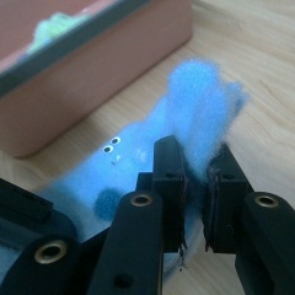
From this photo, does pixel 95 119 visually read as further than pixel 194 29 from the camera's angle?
No

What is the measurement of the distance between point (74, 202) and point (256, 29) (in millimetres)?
291

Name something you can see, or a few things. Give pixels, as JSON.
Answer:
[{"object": "glove", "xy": [203, 99]}]

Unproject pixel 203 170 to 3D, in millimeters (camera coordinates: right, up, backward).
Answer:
(18, -7, -86)

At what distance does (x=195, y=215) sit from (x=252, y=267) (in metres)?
0.03

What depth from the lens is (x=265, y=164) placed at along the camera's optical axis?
20.6 centimetres

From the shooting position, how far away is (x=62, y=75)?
0.22 metres

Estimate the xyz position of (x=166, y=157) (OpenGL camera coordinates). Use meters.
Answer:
(0.006, -0.003, -0.084)

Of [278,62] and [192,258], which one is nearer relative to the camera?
[192,258]

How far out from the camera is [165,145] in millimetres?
92

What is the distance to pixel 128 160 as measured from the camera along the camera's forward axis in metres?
0.11

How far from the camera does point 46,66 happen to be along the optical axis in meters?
0.21

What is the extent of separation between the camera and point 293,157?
0.669 ft

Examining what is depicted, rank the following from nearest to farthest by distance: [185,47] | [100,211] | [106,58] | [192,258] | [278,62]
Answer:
[100,211], [192,258], [106,58], [278,62], [185,47]

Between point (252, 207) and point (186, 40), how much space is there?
27.5 centimetres

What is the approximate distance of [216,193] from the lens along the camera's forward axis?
0.247 feet

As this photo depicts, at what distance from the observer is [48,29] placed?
284mm
